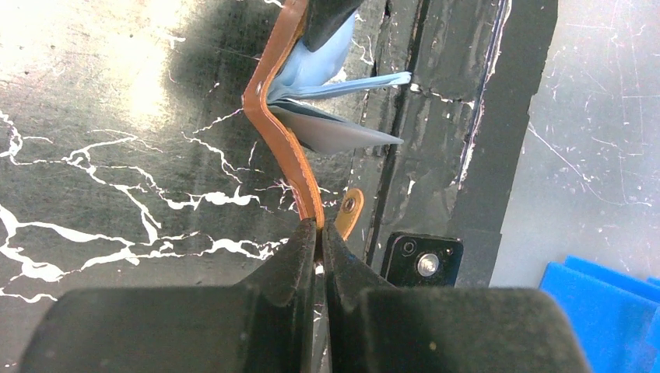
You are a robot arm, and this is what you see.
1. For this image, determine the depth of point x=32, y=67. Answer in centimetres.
18.2 cm
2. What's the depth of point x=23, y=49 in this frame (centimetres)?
17.9 cm
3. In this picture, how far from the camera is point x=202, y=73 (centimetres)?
20.7 cm
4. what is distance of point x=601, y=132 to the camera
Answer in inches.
12.5 in
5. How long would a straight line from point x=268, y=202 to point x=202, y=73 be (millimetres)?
93 mm
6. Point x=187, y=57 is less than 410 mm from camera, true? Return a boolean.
true
